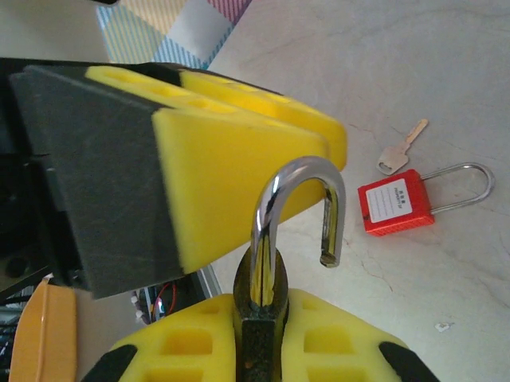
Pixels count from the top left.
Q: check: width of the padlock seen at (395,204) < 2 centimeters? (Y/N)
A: N
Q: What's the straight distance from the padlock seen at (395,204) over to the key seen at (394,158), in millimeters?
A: Roughly 51 millimeters
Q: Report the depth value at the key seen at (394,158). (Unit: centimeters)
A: Roughly 25.9 centimeters
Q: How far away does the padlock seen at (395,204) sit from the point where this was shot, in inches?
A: Roughly 8.9 inches
